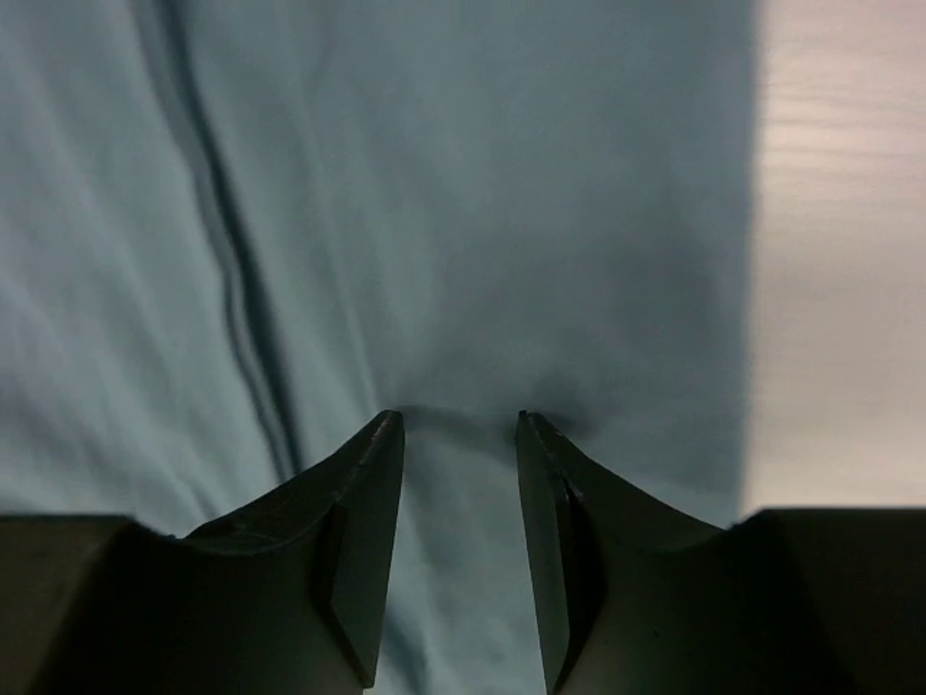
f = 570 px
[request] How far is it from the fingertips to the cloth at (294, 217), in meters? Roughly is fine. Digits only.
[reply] 0.07
